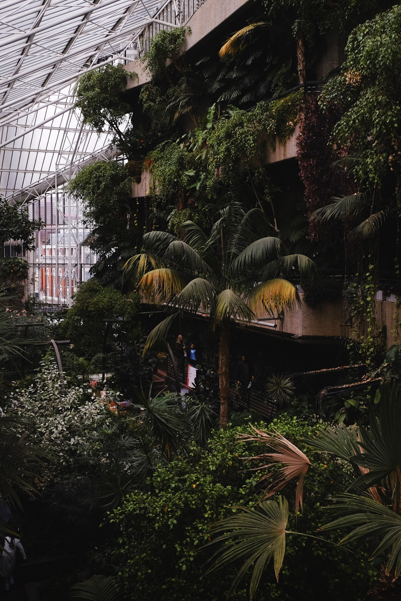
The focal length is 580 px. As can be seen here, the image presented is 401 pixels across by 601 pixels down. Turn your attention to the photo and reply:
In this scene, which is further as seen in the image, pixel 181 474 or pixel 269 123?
pixel 269 123

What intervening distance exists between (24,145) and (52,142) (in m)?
1.67

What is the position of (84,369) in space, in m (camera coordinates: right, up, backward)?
(-2.93, -1.73, -14.73)

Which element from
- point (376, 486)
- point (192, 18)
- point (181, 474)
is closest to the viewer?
point (376, 486)

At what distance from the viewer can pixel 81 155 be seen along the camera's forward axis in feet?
117

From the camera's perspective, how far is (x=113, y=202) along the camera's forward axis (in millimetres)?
18268

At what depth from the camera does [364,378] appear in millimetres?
8657

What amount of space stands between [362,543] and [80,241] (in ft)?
109

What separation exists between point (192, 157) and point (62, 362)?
6092 mm

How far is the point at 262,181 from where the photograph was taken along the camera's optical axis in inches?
502

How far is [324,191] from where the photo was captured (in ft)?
33.1

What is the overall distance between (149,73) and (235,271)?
11.7 m

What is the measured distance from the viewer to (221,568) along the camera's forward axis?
434 cm

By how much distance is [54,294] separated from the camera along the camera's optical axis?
3569 cm

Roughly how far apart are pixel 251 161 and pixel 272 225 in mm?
1452

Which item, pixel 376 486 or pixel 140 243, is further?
pixel 140 243

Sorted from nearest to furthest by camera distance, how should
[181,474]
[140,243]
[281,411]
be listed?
[181,474] → [281,411] → [140,243]

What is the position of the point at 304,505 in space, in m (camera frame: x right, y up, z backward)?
(0.79, -1.55, -4.45)

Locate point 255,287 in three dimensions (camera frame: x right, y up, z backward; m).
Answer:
(0.77, 0.18, -8.21)

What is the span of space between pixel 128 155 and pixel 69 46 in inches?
170

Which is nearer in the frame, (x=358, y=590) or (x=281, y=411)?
(x=358, y=590)

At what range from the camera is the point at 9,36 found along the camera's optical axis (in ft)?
52.6

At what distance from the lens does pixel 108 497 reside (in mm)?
7605
